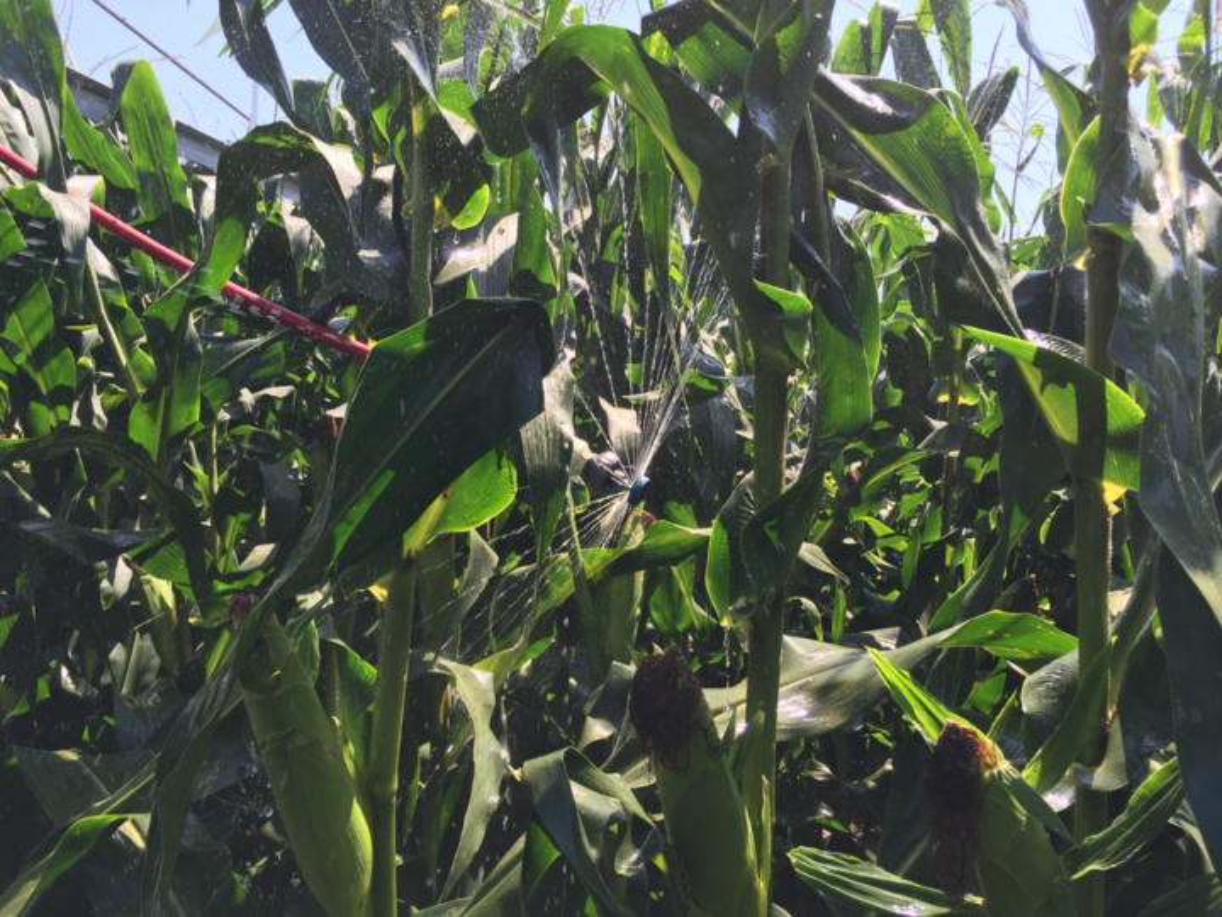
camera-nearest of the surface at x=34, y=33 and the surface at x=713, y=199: The surface at x=713, y=199.
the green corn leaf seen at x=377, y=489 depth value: 824 millimeters.
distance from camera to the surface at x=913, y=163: 913 millimeters.
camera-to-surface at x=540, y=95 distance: 908 millimeters.
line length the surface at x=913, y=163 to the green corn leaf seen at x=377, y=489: 465 millimeters.
